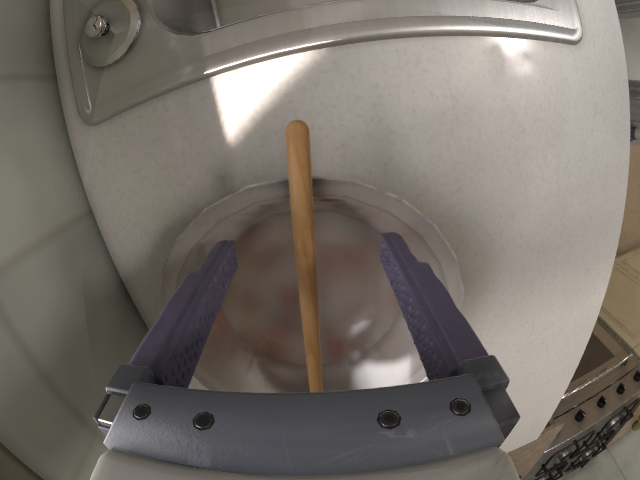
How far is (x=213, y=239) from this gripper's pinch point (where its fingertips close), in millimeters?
75

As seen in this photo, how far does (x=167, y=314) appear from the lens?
0.10m

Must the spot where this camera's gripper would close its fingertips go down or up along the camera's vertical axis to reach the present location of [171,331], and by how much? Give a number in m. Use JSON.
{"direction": "down", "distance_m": 0.025}

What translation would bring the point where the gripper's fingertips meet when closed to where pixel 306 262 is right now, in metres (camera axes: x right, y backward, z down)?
(-0.001, -0.007, 0.007)

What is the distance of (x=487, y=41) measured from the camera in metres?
0.19

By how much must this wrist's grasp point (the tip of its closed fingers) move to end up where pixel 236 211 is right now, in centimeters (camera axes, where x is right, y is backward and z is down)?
(-4.4, -1.2, -2.3)

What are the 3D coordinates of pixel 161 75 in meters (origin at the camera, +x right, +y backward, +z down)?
(-0.128, -0.197, -0.133)

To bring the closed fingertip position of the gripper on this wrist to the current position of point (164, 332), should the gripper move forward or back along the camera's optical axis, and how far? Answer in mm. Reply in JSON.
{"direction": "back", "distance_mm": 78}

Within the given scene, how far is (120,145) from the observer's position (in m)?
0.22

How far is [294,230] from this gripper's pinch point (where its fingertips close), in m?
0.01

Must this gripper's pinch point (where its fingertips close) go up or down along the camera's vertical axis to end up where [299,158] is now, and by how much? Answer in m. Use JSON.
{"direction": "up", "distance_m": 0.047}

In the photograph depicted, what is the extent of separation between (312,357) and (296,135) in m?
0.15

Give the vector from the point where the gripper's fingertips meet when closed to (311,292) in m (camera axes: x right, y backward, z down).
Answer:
(0.002, -0.015, 0.026)

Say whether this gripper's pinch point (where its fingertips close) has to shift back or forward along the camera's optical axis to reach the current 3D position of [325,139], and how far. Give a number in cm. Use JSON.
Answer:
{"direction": "forward", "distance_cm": 6.0}

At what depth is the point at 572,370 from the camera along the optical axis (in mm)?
380

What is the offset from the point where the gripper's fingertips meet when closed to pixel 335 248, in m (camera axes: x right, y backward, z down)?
(0.020, -0.093, 0.002)

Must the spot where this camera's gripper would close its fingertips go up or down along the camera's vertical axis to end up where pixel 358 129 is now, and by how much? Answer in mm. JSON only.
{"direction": "up", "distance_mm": 92}

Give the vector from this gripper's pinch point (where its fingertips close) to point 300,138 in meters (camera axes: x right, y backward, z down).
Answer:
(-0.003, 0.021, -0.057)
